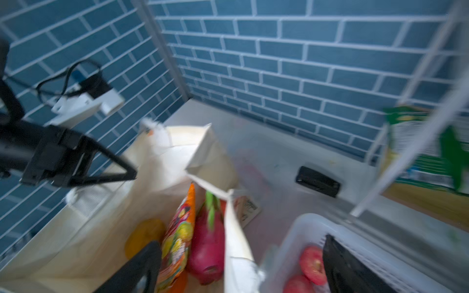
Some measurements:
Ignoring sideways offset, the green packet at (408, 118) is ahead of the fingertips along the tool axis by 0.21 meters.
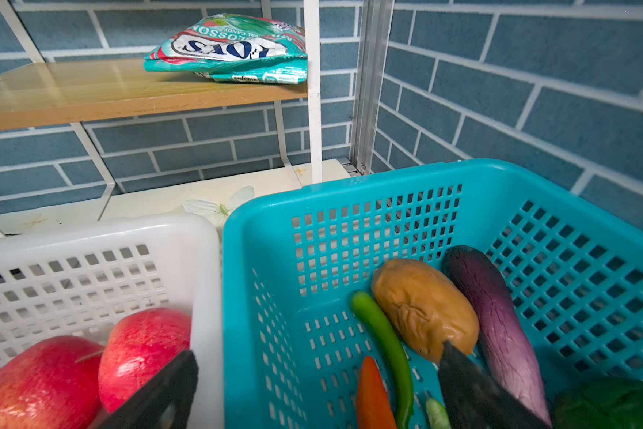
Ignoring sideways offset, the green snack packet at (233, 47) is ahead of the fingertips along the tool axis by 0.19 meters.
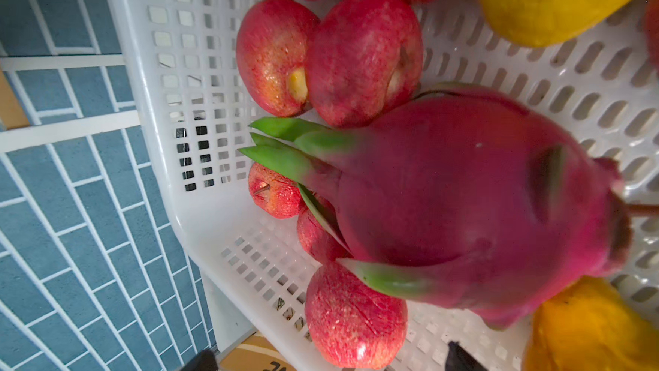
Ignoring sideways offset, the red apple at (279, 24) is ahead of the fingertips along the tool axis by 0.10 meters.
